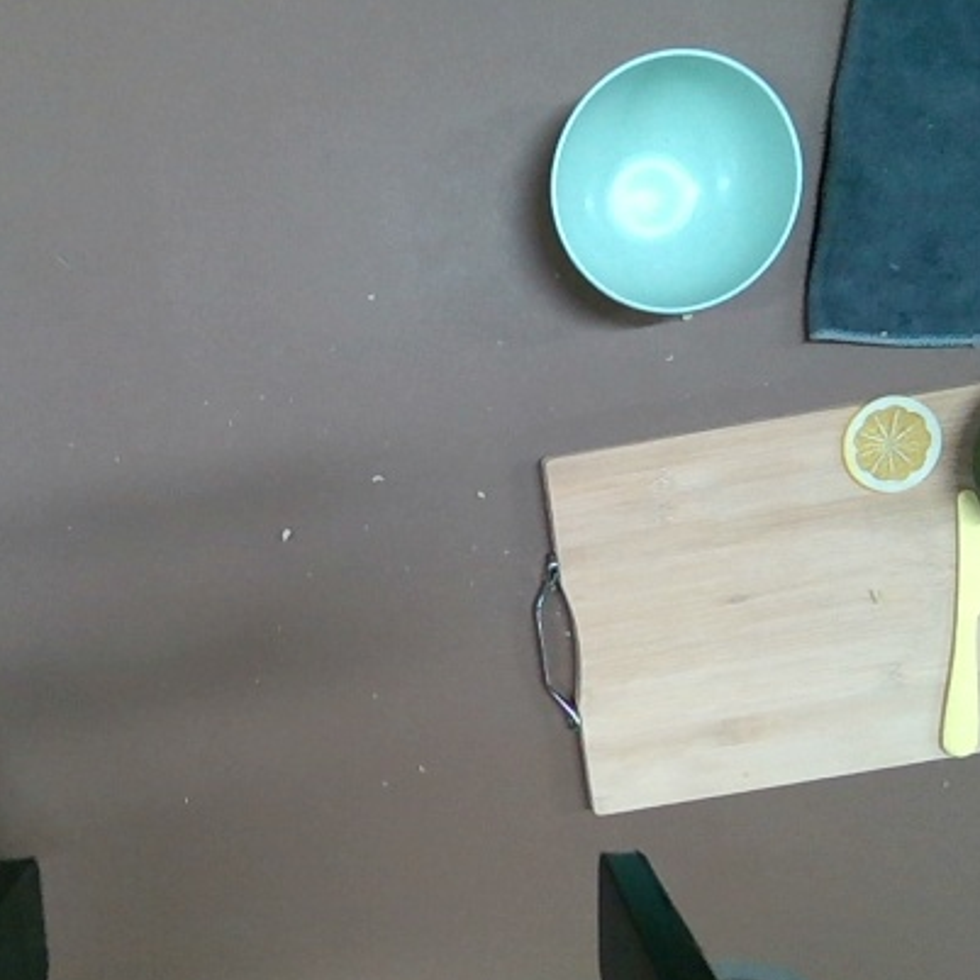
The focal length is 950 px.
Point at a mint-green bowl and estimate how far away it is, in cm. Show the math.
Pixel: (681, 157)
Edges: (676, 49), (676, 313)
Span in pixels = 313 − 49 = 264 px
Physical span ≈ 13.6 cm
Depth = focal length × physical span ÷ span in pixels = 950 × 13.6 ÷ 264 = 48.9 cm
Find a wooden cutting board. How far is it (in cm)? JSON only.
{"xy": [761, 603], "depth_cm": 58.4}
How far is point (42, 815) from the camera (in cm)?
62.7
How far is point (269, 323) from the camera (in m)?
0.563
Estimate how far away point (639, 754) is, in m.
0.604
